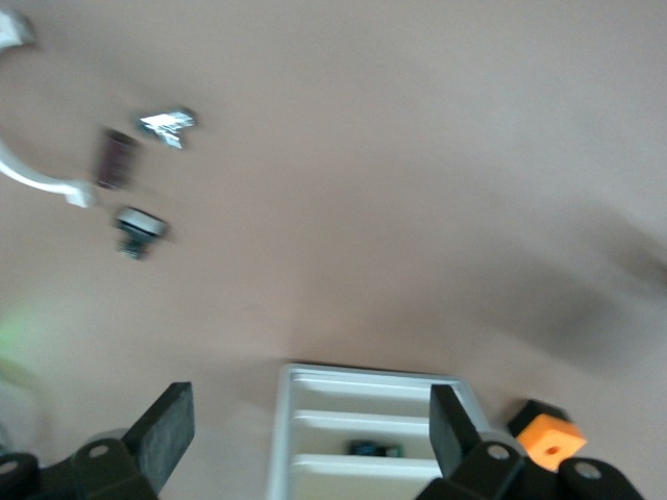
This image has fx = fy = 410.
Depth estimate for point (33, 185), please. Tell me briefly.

Looking through the camera, point (33, 185) is about 45.7 centimeters away.

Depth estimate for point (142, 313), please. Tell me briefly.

Looking through the camera, point (142, 313) is about 56.7 centimeters away.

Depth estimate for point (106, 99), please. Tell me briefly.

Looking through the camera, point (106, 99) is about 43.6 centimeters away.

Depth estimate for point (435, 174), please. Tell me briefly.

Looking through the camera, point (435, 174) is about 48.8 centimeters away.

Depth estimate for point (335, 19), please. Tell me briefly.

Looking through the camera, point (335, 19) is about 40.9 centimeters away.

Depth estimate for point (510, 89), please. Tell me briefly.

Looking through the camera, point (510, 89) is about 44.5 centimeters away.

